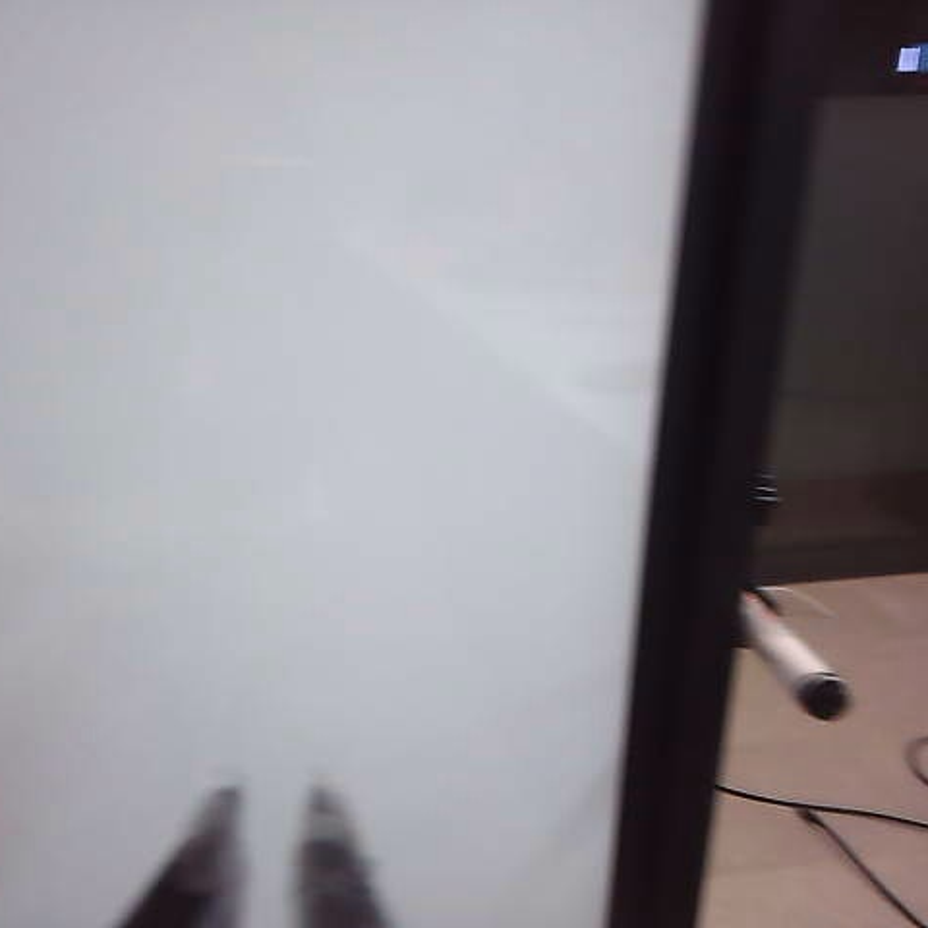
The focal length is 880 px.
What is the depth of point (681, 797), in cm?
36.1
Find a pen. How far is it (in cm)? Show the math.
Location: (789, 660)
Endpoints: (741, 605), (843, 717)
Span in pixels = √((843 − 741)² + (717 − 605)²) = 151 px
Actual span ≈ 6.0 cm
Distance from the camera = focal length × actual span / span in pixels = 880 × 6.0 / 151 = 35.0 cm
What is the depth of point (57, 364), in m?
0.301
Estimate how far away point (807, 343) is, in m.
2.284
